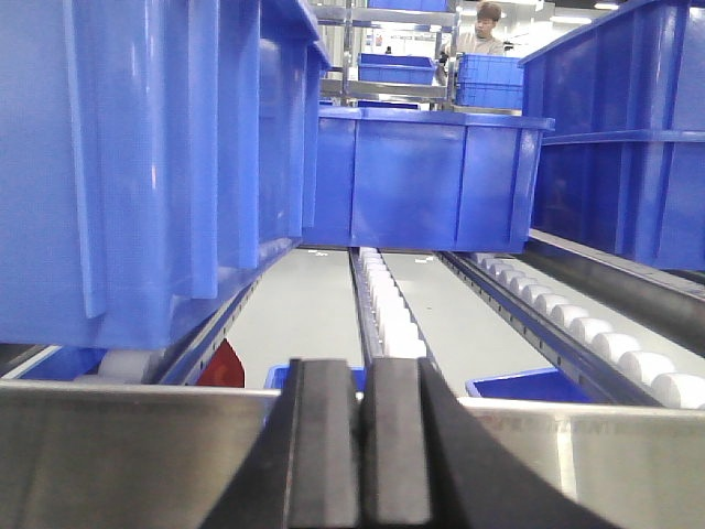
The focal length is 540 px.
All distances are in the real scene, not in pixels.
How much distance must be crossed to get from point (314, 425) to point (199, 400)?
0.443 ft

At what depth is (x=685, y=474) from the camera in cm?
21.4

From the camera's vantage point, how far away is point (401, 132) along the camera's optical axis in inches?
26.81

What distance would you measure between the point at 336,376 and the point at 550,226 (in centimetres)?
80.3

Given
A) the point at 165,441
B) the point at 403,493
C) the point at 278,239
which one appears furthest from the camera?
the point at 278,239

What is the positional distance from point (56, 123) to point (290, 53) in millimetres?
257

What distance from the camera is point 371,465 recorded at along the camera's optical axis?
0.262ft

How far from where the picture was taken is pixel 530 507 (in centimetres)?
6.3

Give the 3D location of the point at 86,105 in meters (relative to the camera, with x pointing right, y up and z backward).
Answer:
(-0.100, 0.053, -0.207)

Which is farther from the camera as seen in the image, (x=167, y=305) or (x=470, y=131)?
(x=470, y=131)

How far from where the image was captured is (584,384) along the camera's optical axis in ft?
1.282

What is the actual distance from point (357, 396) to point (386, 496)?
0.089ft

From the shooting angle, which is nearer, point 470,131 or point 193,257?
point 193,257

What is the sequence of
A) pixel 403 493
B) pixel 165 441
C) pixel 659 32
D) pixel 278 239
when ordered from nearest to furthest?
pixel 403 493
pixel 165 441
pixel 278 239
pixel 659 32

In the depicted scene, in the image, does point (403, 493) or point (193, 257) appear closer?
point (403, 493)

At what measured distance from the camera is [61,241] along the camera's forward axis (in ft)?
0.717

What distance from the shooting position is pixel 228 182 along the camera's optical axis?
29.3 centimetres

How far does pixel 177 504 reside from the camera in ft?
0.645

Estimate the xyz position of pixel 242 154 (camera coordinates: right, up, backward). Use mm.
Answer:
(-60, 51, -302)

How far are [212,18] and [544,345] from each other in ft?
1.186

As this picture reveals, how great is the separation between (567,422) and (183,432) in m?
0.149

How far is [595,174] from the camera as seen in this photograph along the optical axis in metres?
0.722

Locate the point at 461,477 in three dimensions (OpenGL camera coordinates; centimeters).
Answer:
(1.4, -3.0, -7.0)
